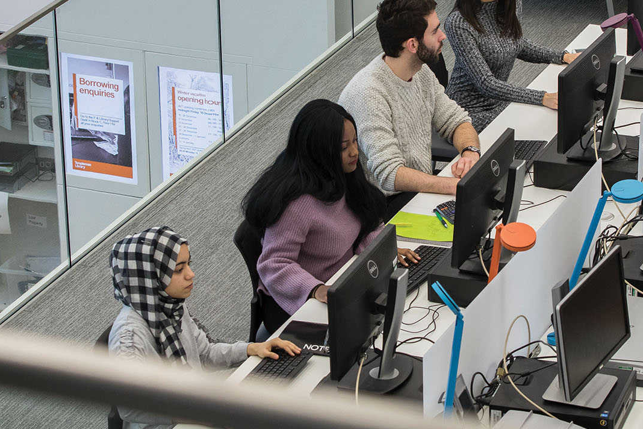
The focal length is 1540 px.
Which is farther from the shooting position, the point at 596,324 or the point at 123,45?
the point at 123,45

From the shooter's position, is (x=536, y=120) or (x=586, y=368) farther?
(x=536, y=120)

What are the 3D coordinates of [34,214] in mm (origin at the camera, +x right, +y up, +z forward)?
(-1023, 3, 5577)

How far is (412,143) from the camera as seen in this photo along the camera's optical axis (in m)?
5.03

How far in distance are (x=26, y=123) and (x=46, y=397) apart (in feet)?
17.1

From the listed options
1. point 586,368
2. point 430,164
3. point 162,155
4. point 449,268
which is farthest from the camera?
point 162,155

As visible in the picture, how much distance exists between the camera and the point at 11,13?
11138 millimetres

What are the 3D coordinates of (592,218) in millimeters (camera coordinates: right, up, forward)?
(740, -11, 4159)

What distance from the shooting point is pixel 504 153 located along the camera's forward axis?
14.5ft

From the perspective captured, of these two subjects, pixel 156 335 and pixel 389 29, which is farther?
pixel 389 29

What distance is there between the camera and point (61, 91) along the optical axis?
224 inches

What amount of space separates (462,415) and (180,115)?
2627 mm

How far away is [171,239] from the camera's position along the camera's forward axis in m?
4.03

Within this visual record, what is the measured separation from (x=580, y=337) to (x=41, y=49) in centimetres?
282

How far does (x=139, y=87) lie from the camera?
5.85 meters

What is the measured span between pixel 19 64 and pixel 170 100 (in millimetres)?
597

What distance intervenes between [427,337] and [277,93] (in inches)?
115

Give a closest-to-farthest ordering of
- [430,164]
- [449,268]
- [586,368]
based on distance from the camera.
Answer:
[586,368] < [449,268] < [430,164]

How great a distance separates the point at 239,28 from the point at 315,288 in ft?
7.95

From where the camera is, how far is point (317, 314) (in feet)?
13.8

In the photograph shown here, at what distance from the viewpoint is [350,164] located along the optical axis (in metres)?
4.45

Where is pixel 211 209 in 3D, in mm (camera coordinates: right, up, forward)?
(-425, 19, 6015)

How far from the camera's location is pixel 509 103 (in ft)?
17.8
